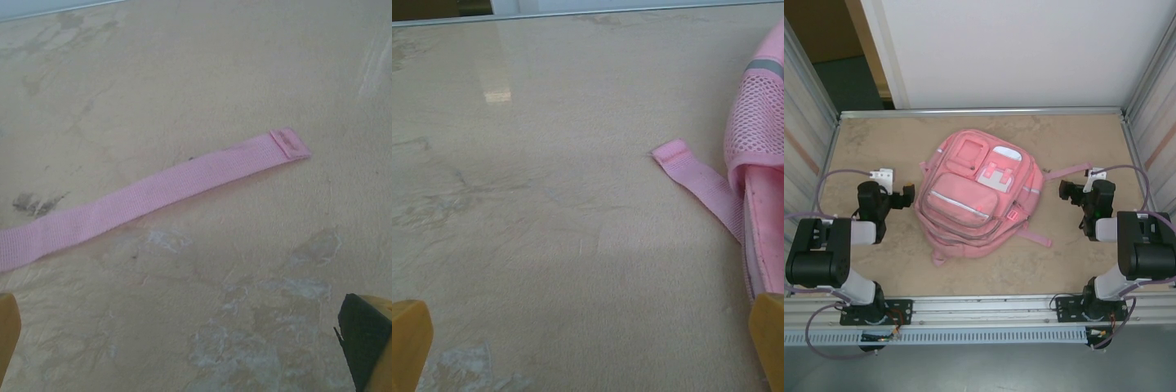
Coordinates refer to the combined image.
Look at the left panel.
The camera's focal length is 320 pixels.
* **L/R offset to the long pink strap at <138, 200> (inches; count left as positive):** 1.0
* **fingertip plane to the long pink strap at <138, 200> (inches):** 3.8
